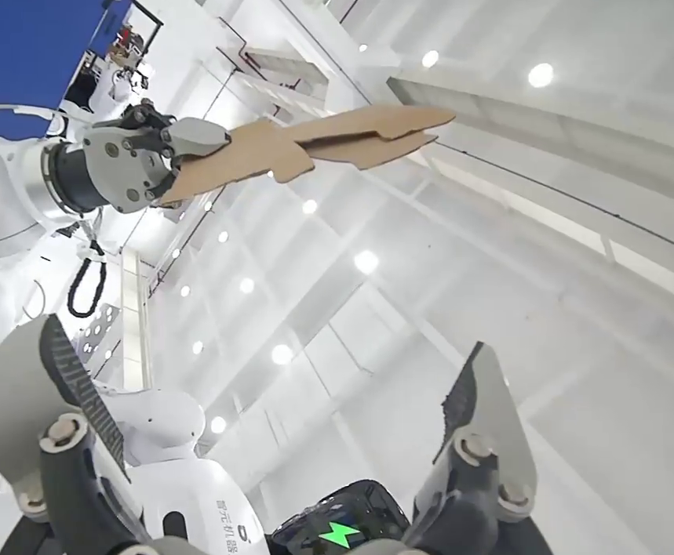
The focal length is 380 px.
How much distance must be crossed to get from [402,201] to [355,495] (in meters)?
5.797

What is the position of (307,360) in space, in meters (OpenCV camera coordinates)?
(-0.445, 1.282, 5.711)

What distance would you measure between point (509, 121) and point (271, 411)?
5111 millimetres

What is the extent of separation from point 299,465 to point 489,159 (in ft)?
15.845

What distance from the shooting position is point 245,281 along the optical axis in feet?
22.929

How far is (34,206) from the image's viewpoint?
0.299m

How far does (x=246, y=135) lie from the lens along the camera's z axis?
0.296 metres

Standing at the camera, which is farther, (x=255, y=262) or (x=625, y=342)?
(x=255, y=262)

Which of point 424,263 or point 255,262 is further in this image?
point 255,262

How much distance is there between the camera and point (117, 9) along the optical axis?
2.519 meters

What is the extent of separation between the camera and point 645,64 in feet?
12.653

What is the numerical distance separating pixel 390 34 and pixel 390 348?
5173 mm

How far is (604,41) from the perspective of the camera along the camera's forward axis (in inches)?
165.72

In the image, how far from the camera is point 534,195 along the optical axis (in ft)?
14.923

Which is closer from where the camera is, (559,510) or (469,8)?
(559,510)

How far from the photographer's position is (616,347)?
12.258 feet

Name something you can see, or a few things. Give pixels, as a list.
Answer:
- carton (326, 143)

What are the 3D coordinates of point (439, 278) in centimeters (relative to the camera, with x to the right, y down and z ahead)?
(132.9, 3.0, 526.0)
